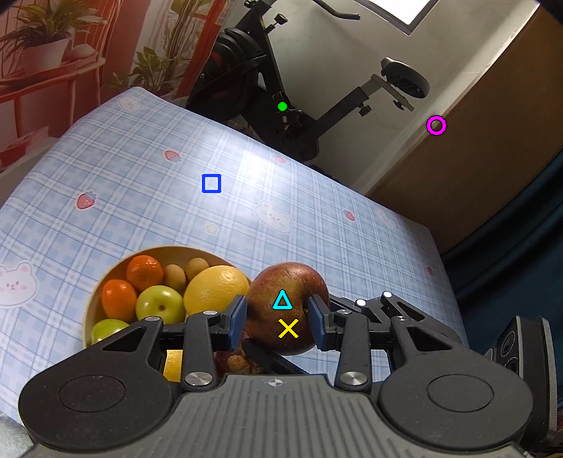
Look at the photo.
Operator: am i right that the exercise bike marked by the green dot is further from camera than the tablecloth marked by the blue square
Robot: Yes.
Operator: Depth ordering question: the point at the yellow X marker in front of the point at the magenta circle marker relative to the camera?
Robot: Yes.
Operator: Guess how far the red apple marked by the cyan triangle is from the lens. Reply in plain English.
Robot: The camera is 15.3 centimetres from the red apple marked by the cyan triangle.
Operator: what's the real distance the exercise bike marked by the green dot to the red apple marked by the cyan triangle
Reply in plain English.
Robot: About 84.5 centimetres apart.
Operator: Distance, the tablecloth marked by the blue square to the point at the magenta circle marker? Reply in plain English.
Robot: About 58.9 centimetres.
